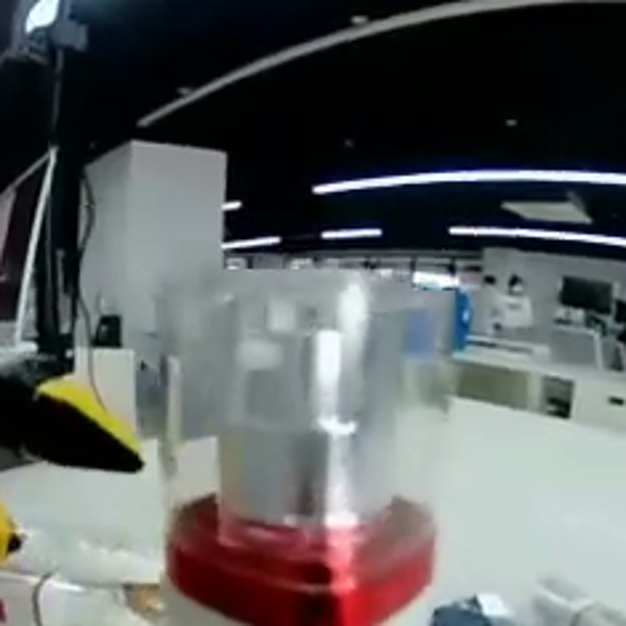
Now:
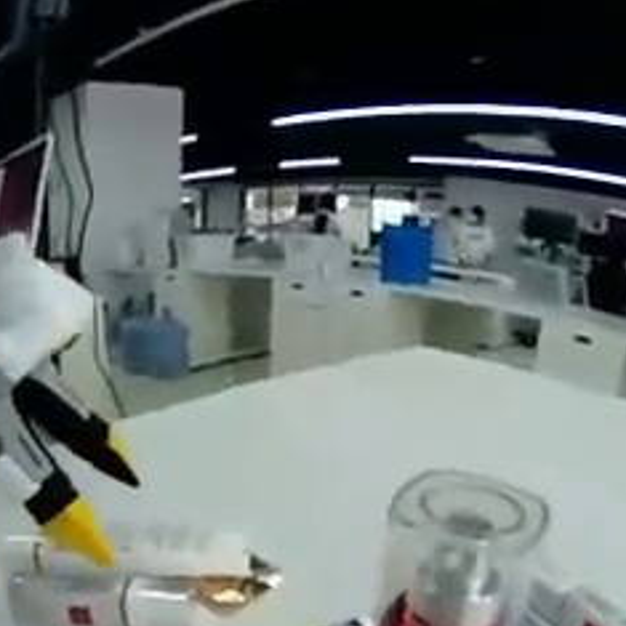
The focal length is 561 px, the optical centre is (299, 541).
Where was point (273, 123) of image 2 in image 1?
[314, 191]
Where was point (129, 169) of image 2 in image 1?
[171, 232]
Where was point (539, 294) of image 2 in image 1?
[574, 359]
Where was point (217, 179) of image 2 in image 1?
[261, 249]
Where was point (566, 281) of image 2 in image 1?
[600, 345]
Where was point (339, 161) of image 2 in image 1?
[380, 231]
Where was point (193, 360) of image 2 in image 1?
hidden
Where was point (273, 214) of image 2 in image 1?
hidden
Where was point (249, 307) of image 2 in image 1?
hidden
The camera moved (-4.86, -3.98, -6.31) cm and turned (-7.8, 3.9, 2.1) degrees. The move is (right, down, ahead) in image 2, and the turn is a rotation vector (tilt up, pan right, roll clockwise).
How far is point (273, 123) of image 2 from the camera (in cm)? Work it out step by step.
Match in image 1: (314, 191)
Lens distortion: too large to triangulate
Depth by eye ≈ 446.6 cm
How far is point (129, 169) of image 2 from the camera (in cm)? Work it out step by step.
Match in image 1: (171, 232)
Lens distortion: too large to triangulate
Depth by eye ≈ 374.8 cm
